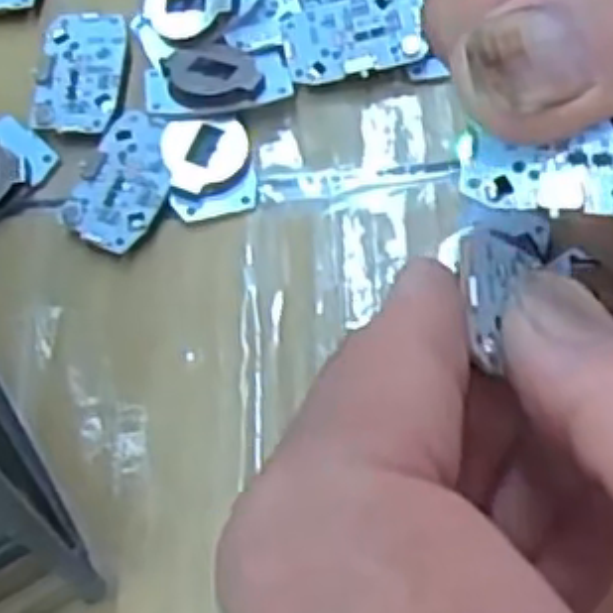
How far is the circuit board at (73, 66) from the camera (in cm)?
24.2
